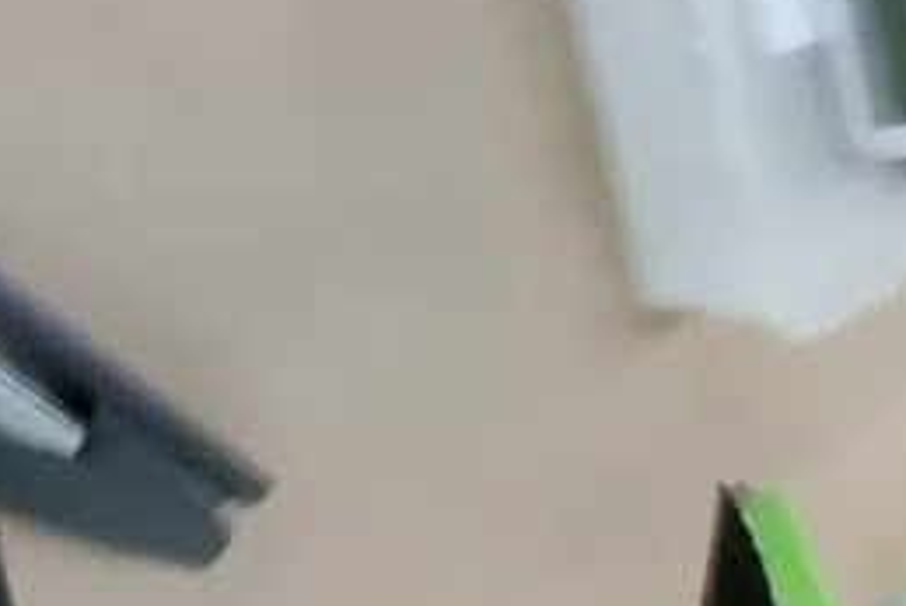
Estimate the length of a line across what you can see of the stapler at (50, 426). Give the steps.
Physical span ~ 4.8 cm
Opposite edges: (8, 511), (91, 345)
Span in the image = sqrt((91 - 8)**2 + (511 - 345)**2) = 186 px
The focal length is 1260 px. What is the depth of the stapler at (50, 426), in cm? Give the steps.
Distance = focal length * physical span / span in the image = 1260 * 4.8 / 186 = 32.5 cm
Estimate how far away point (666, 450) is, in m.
0.46
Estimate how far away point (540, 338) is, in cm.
43.4
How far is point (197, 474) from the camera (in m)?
0.34
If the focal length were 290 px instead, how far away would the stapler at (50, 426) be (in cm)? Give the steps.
Distance = focal length * physical span / span in the image = 290 * 4.8 / 186 = 7.5 cm
